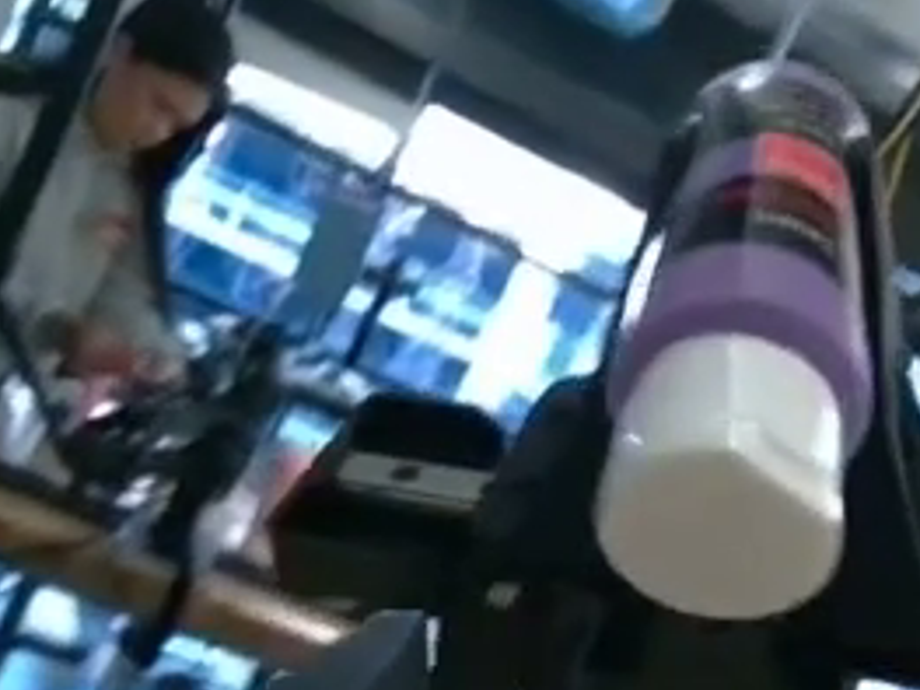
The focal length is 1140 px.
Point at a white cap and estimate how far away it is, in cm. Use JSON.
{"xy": [725, 467], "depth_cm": 12.8}
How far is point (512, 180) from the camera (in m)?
4.182
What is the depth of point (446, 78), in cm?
422.3
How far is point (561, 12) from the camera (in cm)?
426.7
